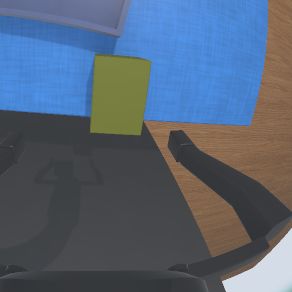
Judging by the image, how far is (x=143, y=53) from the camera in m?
0.200

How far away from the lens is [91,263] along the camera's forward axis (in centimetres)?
30.8

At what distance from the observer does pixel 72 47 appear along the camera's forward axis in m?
0.176

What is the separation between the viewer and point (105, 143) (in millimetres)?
721

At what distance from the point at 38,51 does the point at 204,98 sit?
22.0 centimetres

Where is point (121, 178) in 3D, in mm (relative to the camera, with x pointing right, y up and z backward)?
(-70, -97, -558)

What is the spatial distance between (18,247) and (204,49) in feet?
1.500

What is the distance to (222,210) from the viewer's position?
177.4 cm

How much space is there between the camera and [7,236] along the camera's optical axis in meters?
0.286

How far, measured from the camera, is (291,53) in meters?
1.133

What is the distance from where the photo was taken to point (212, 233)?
6.533 ft

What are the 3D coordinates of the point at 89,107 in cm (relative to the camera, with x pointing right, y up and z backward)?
(-6.7, 4.6, -21.6)
